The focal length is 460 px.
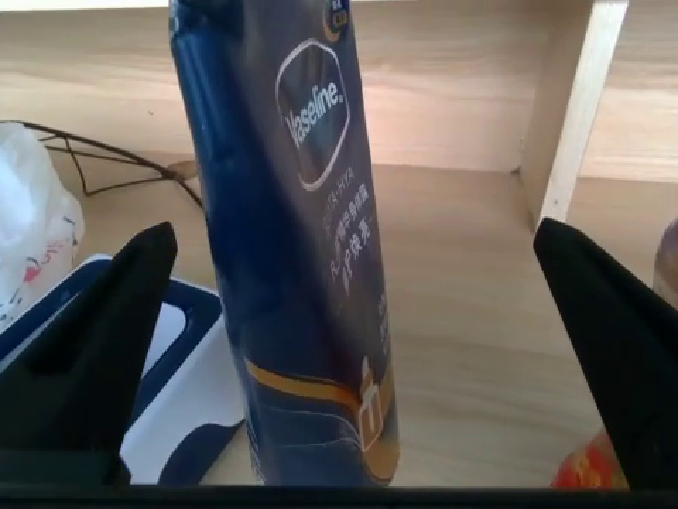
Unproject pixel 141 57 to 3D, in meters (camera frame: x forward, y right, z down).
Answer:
(0.434, -0.188, -0.188)

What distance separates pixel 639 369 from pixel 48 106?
582 millimetres

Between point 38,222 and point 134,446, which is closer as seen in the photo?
point 134,446

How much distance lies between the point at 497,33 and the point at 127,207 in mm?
346

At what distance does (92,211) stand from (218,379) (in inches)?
11.94

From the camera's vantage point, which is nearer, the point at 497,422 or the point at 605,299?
the point at 605,299

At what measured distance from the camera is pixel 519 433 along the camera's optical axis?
0.22 m

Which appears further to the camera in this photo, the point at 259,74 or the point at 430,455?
the point at 430,455

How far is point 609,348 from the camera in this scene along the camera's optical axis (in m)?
0.09

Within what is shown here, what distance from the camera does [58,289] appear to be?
211 millimetres

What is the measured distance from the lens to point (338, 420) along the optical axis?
0.12 m

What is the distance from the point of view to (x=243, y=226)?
0.08 m

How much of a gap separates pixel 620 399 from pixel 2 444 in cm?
10.3

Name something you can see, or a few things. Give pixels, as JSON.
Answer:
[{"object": "tube", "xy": [314, 212]}]

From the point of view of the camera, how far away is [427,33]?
365mm

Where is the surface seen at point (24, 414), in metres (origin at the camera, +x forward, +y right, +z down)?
(0.065, -0.045, 0.023)

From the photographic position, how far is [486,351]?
25.7cm

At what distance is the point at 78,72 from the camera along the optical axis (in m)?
0.46
